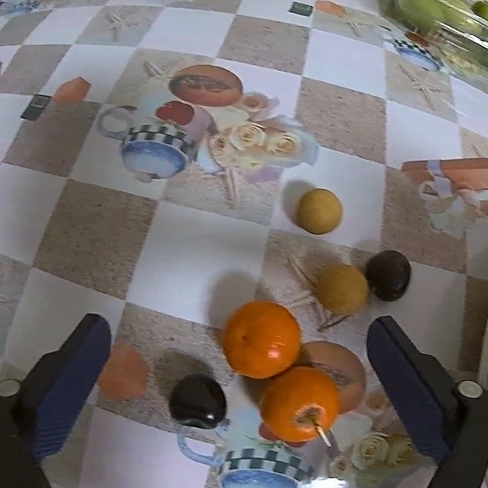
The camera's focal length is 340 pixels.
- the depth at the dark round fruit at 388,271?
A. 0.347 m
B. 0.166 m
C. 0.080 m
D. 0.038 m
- B
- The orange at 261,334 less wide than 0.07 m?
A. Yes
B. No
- A
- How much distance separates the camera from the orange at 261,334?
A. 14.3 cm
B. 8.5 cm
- A
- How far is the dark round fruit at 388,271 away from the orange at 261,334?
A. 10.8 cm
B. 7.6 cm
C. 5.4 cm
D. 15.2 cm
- B
